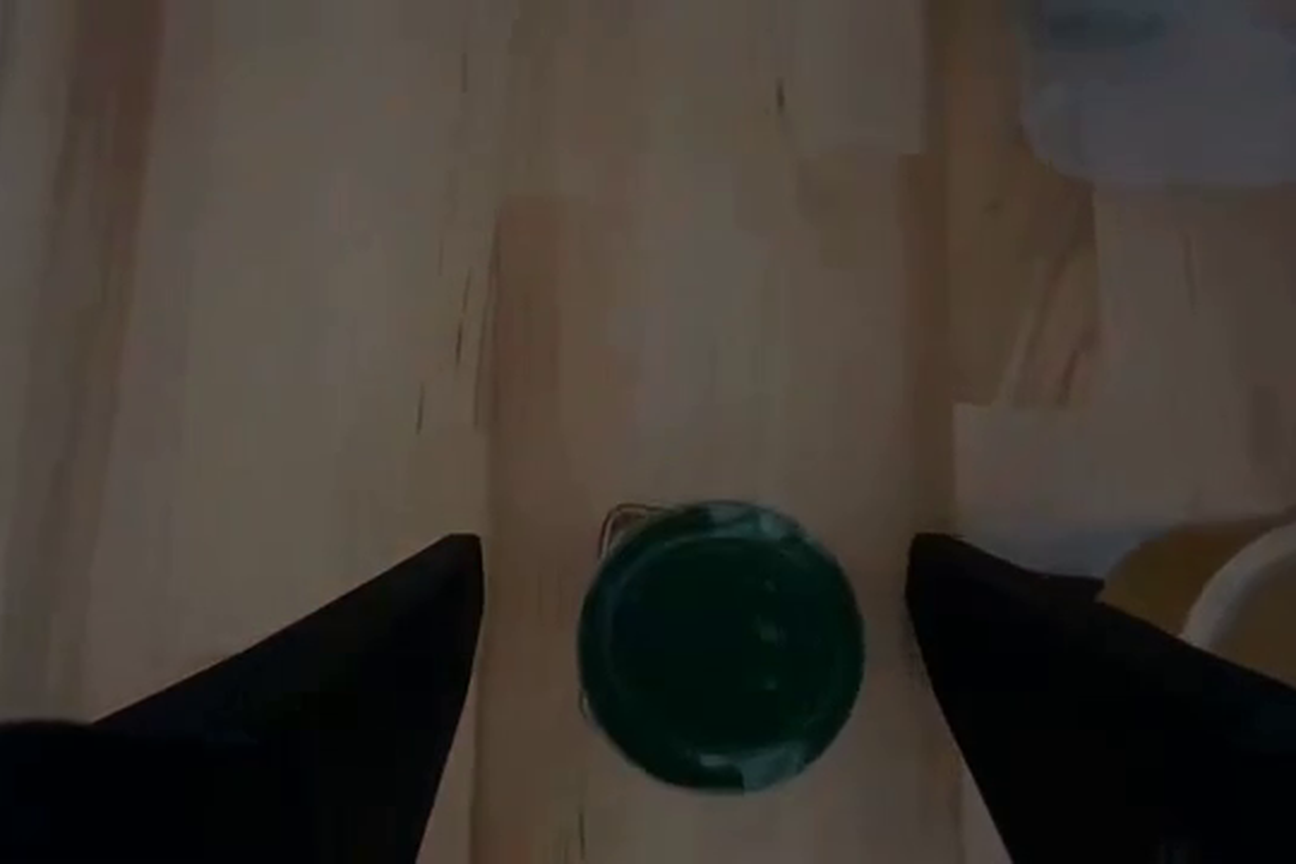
Q1. How wide is the green lid, so I know how far to open the claw (cm)?
A1. About 4.3 centimetres

Q2. The green lid is how far from the camera (cm)?
A2. About 11.9 centimetres

